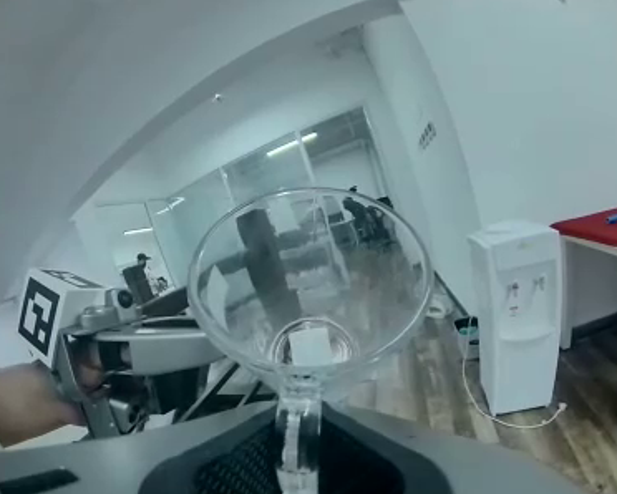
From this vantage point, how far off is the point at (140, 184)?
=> I'd say 3.42 m.
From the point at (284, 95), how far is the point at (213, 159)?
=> I get 1.32 m.
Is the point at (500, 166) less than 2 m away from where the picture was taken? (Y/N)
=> Y
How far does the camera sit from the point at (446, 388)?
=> It's about 1.18 m away.
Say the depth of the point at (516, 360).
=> The depth is 0.79 m.
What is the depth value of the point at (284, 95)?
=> Somewhere near 3.04 m.
